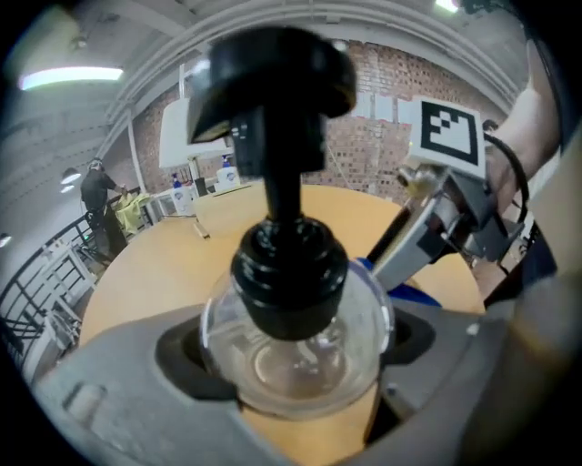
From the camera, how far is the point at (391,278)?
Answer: 11.1 centimetres.
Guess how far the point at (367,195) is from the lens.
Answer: 51.2 centimetres.
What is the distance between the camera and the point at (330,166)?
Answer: 142.2 centimetres.
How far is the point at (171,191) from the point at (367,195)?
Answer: 75.4 centimetres.
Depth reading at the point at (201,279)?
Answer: 18.2 centimetres.
